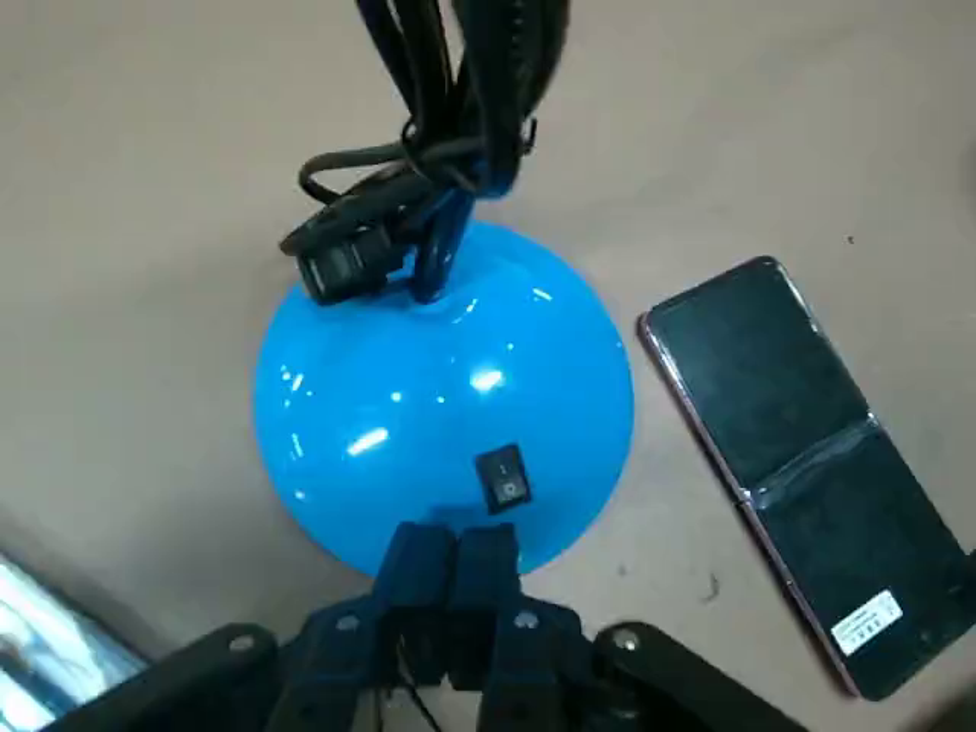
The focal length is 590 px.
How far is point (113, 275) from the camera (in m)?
0.213
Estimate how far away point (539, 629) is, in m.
0.088
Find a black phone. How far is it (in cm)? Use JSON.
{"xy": [862, 549], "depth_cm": 23.0}
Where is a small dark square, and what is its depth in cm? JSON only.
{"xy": [504, 476], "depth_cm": 18.4}
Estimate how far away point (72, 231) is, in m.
0.214
